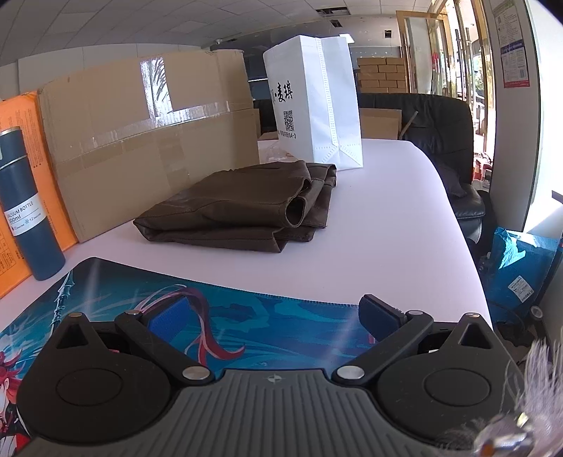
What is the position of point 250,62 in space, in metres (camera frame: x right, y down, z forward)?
(-0.481, -3.748, 4.829)

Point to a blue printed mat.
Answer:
[175, 299]

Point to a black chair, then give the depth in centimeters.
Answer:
(447,140), 112.5 centimeters

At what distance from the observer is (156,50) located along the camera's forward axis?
3.628 meters

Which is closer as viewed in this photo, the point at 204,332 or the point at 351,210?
the point at 204,332

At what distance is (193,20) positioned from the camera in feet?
9.986

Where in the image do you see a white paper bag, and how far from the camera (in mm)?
(316,105), 419 mm

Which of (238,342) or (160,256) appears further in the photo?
(160,256)

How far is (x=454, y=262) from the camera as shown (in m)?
0.207

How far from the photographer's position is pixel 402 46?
2.713m

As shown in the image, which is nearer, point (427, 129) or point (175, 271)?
point (175, 271)

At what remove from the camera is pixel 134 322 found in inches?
3.05

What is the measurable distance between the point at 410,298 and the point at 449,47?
391.9 centimetres

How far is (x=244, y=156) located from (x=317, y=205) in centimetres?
27.7

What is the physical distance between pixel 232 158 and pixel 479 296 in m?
0.491

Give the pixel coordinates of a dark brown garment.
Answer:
(246, 207)

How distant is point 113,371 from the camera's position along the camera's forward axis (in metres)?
0.050

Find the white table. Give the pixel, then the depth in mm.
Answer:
(387, 225), 283 mm

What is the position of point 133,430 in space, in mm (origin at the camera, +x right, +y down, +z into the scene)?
(-27, 38, 35)

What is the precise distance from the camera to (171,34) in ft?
11.090

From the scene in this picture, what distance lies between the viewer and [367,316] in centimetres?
11.1

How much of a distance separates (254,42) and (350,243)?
580.2 centimetres
